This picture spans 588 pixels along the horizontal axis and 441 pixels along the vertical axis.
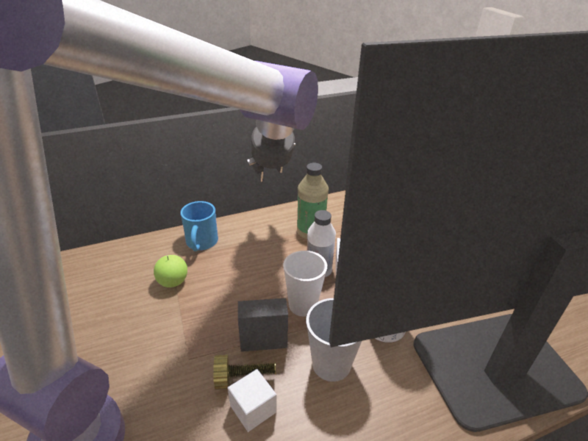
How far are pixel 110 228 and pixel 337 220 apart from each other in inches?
24.54

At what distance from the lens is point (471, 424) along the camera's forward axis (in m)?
0.60

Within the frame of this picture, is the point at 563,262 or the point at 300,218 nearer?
the point at 563,262

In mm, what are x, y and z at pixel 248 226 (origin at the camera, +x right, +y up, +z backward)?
(-102, -14, -956)

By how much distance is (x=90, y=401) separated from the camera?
0.50 m

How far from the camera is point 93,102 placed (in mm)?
1602

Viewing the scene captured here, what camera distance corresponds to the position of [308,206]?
2.861 feet

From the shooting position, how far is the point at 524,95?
14.66 inches

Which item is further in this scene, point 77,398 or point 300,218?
point 300,218

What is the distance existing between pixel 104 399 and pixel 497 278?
50.3cm

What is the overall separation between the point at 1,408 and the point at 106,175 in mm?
695

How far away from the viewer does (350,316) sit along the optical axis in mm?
498

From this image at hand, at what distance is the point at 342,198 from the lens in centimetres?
105.3

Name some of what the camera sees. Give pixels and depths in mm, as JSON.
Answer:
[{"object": "bolt", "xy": [228, 371], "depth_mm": 634}, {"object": "bottle", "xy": [311, 198], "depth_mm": 857}, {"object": "cup", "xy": [303, 288], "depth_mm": 700}, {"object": "mug", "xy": [199, 228], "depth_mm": 854}]

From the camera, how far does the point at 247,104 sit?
57.3cm

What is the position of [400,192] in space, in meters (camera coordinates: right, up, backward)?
(0.101, 0.027, -0.403)

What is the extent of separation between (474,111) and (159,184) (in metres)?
0.93

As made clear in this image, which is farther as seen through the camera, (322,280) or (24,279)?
(322,280)
